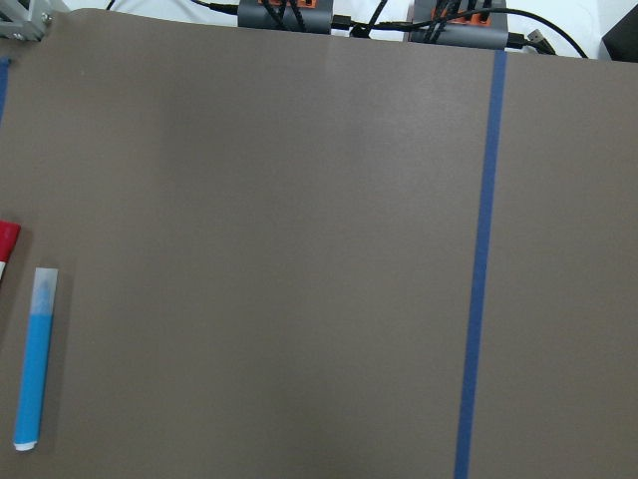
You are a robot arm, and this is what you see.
Question: Would the surface at [251, 236] be more than 21 inches from the camera in this shot?
Answer: no

Question: Would the surface at [453, 263] be more than 18 inches from the camera in this shot?
Answer: no

Question: Would the surface at [16, 341] be more than 30 inches from the camera in this shot?
Answer: no

Question: Would the surface at [57, 252] be more than 20 inches from the camera in this shot?
Answer: no

Question: Would the surface at [397, 214] be more than 30 inches from the camera in this shot?
Answer: no

